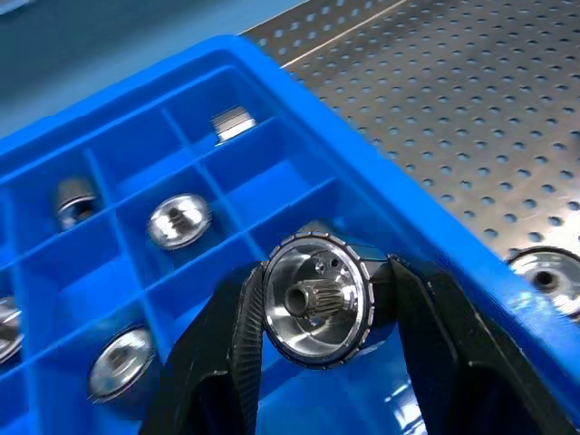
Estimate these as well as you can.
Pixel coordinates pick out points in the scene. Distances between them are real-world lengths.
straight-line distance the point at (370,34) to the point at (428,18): 5.7 centimetres
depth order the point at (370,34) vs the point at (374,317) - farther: The point at (370,34)
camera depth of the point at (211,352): 6.6 centimetres
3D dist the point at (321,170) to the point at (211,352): 12.9 centimetres
